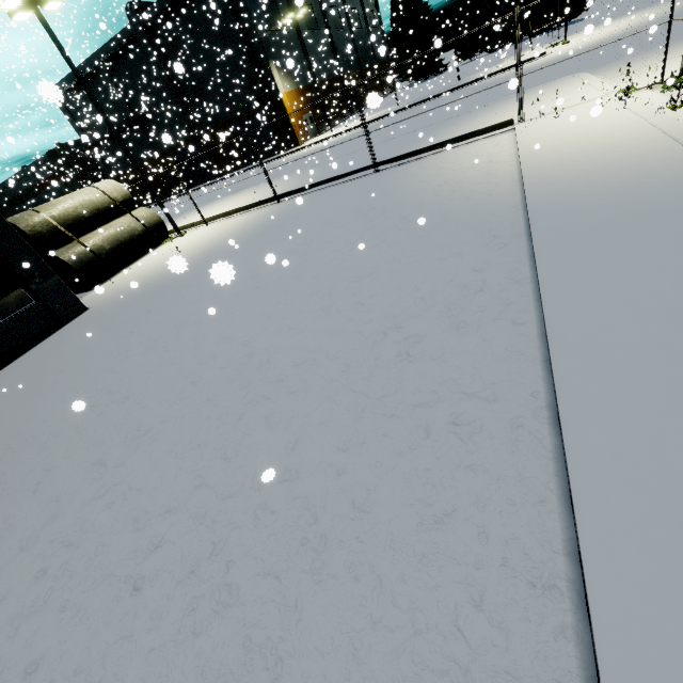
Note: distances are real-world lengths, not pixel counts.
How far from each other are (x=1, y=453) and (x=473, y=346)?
27.6ft

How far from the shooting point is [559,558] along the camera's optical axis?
2.30m

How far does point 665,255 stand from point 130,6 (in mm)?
49523

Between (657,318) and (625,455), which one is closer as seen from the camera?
(625,455)

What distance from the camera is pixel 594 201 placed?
5.60 meters

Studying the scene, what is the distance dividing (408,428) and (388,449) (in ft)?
1.01

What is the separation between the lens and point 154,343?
7.90 meters

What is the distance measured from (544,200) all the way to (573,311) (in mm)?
3501

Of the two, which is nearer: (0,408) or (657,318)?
(657,318)

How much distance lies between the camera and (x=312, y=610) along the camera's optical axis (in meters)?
2.57

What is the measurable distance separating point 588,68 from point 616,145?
13.8m

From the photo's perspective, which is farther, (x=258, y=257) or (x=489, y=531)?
(x=258, y=257)

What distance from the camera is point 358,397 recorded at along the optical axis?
13.7 feet

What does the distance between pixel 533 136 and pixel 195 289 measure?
34.9 ft

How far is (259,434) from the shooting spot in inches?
168

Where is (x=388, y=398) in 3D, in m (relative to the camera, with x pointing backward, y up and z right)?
(-3.99, -0.67, 0.55)

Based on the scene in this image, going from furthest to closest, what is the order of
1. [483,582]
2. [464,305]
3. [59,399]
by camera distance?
[59,399] → [464,305] → [483,582]

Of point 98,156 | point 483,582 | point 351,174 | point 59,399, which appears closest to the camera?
point 483,582

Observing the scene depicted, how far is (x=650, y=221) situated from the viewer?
15.2 feet

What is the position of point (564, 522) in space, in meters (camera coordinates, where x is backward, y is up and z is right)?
(-2.45, -1.30, 1.59)

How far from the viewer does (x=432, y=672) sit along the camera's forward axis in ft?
6.87

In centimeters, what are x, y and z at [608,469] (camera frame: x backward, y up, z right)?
(-248, -93, 194)

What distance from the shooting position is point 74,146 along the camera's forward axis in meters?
49.2
